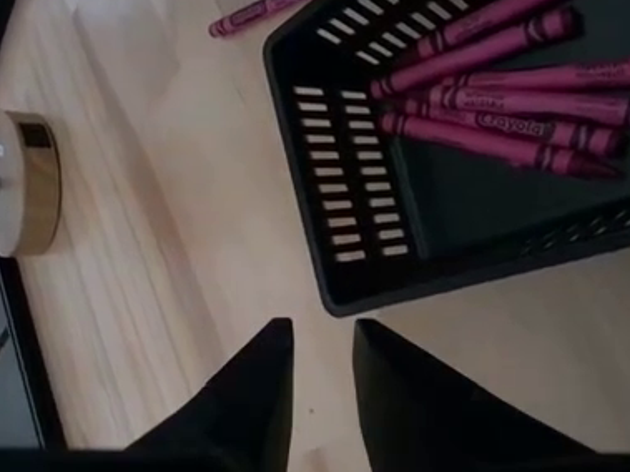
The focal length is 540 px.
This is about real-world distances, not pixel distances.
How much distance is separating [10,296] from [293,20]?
472mm

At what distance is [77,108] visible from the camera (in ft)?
1.455

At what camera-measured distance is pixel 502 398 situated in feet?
0.685

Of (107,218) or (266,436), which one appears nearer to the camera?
(266,436)

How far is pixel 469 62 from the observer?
207mm

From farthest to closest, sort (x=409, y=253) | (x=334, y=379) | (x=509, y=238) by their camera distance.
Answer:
(x=334, y=379) > (x=409, y=253) > (x=509, y=238)

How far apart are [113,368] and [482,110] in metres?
0.343

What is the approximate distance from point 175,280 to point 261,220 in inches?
3.70

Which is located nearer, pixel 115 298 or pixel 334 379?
pixel 334 379

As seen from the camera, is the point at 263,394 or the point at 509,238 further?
the point at 509,238

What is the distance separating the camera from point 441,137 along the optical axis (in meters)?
0.216

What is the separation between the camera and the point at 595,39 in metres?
0.185

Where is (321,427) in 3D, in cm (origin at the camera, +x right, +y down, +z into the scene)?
(0.3, 9.8, 27.1)

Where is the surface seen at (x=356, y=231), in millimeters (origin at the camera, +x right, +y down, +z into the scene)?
(16, -1, 211)

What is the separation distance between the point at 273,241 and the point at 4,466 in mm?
259

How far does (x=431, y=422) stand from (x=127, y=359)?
1.234ft

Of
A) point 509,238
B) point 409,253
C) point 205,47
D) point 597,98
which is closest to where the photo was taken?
point 597,98

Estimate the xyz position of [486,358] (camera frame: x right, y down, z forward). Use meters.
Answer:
(0.066, 0.048, 0.213)

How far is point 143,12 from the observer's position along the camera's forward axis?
370 millimetres

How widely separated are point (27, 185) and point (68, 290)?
3.89 inches

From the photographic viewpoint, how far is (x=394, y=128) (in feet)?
0.752

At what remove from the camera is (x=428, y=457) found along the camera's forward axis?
2.73 inches

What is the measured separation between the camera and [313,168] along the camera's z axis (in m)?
0.207
